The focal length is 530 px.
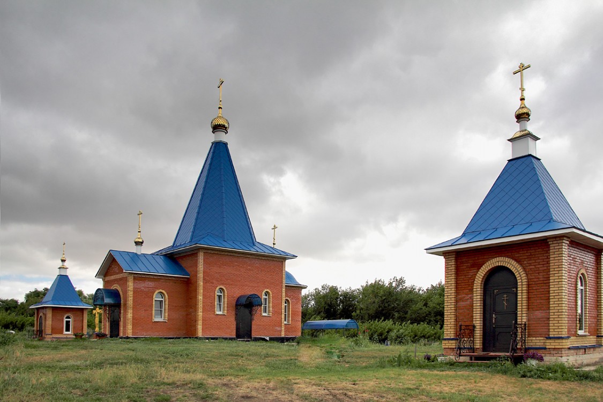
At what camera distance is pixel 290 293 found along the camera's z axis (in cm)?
2841

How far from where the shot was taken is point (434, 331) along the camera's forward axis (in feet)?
91.1

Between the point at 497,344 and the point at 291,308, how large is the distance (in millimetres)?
16711

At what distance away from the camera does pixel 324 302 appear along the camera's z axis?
42.4 meters

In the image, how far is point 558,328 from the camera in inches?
445

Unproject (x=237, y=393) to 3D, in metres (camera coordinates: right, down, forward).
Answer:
(-1.01, 3.03, 8.31)

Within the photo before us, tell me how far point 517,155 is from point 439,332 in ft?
52.1

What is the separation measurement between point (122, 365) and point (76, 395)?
3.33m

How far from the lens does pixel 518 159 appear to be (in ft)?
45.8

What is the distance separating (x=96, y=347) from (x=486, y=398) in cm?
1221

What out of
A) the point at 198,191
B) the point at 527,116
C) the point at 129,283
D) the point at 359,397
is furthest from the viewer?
the point at 198,191

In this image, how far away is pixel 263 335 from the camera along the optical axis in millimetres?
23891

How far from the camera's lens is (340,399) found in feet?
25.8

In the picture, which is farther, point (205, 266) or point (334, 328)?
point (334, 328)

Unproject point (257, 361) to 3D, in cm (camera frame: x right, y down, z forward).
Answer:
(-110, 396, 1300)

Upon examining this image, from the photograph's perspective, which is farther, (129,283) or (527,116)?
(129,283)

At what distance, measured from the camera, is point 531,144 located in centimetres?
1396

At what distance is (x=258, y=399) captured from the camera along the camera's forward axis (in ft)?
25.9

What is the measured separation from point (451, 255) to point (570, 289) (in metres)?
2.86

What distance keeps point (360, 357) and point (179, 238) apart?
11882 millimetres

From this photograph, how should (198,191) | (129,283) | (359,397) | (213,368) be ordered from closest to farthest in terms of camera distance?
(359,397)
(213,368)
(129,283)
(198,191)

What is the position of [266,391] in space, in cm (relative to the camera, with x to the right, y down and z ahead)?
(-56, 308, 854)

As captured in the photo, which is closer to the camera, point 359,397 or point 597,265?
point 359,397
